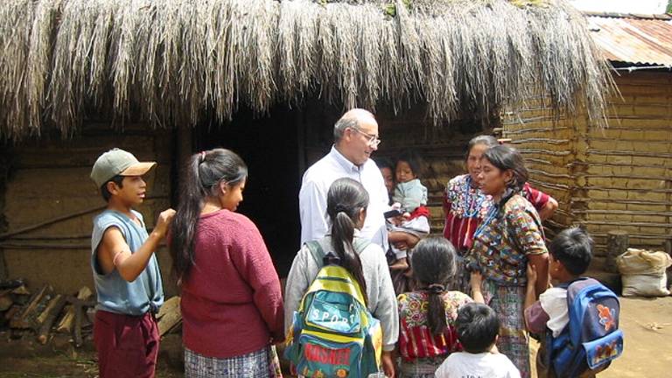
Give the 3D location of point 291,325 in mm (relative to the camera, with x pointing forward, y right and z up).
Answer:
(2383, -179, -555)

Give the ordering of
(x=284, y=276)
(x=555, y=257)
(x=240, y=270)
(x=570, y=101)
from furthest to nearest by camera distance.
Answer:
(x=284, y=276) > (x=570, y=101) > (x=555, y=257) > (x=240, y=270)

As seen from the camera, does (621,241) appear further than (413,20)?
Yes

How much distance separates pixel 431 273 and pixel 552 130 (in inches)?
299

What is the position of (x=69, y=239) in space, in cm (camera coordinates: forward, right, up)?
(504, -228, -43)

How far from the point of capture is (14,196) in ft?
16.3

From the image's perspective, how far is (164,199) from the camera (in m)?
5.19

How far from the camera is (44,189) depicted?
4992 millimetres

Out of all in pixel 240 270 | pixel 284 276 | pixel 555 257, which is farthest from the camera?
pixel 284 276

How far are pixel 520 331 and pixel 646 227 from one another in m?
6.23

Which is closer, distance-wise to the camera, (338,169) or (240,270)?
(240,270)

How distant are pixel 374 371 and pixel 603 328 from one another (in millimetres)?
1109

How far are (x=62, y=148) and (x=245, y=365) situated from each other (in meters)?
3.38

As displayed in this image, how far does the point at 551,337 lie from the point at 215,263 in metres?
1.65

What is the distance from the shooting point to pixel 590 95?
479 cm

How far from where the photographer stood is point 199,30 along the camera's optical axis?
411 cm

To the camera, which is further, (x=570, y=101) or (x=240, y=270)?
(x=570, y=101)

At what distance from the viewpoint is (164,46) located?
414 cm

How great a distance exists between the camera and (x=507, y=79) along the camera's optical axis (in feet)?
15.0

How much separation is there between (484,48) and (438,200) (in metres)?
1.48

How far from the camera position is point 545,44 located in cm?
466

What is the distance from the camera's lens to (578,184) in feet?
27.6

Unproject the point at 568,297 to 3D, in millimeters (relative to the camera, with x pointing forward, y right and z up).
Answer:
(2729, 1078, -502)
